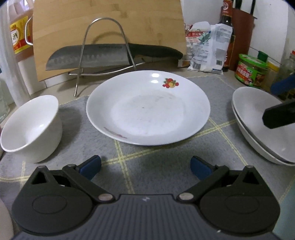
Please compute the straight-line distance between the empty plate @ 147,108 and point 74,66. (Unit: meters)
I'd say 0.173 m.
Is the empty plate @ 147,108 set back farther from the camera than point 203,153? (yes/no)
Yes
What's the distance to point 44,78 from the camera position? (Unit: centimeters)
About 21.6 cm.
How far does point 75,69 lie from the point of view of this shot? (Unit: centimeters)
23.4 cm, roughly.
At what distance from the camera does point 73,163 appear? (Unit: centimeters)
14.8 cm.
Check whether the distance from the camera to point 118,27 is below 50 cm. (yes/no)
Yes
